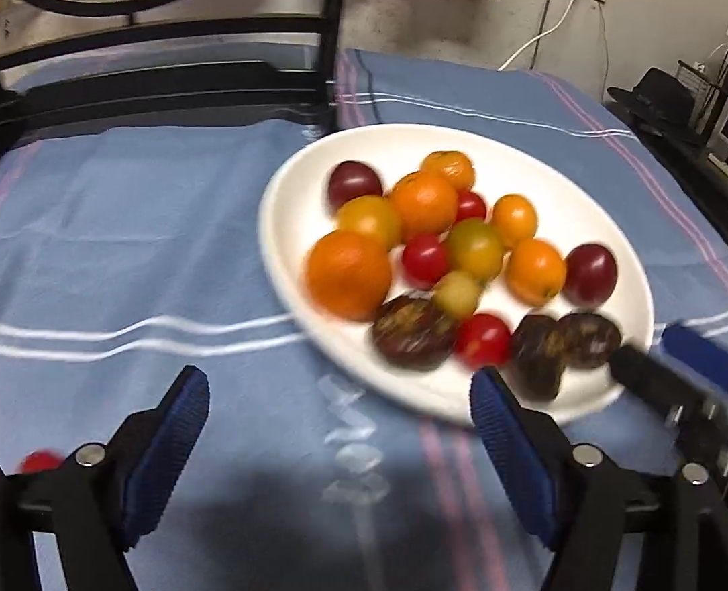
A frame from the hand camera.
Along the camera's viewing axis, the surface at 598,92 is 41.1 in out.
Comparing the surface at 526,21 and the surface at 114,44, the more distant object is the surface at 526,21.
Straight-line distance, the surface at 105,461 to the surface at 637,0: 58.6 in.
